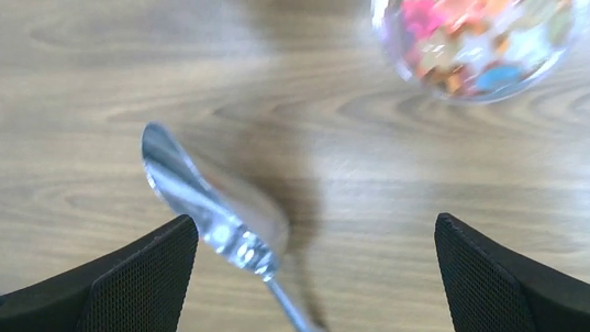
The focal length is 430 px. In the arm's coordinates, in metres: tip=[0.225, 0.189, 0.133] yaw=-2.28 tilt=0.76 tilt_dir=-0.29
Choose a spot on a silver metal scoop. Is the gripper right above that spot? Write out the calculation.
Silver metal scoop: at (237, 220)
Going straight down, the gripper lands at: (392, 165)
Gap right in the picture ≈ -0.077 m
Gap up in the picture ≈ -0.027 m
Picture right, in the arm's axes = (cos(yaw), sin(yaw)) = (cos(-2.28), sin(-2.28)) = (-0.651, -0.759)
Picture up, in the arm's axes = (-sin(yaw), cos(yaw)) = (0.759, -0.651)
Move = gap right * picture right + gap up * picture up = -0.077 * (-0.651, -0.759) + (-0.027) * (0.759, -0.651) = (0.030, 0.076) m
Goal = tip + move = (0.225, 0.189) + (0.030, 0.076) = (0.255, 0.265) m
Distance to move = sqrt(0.030^2 + 0.076^2) = 0.082 m
Lined up (within 0.02 m)? 0.082 >= 0.02, so no
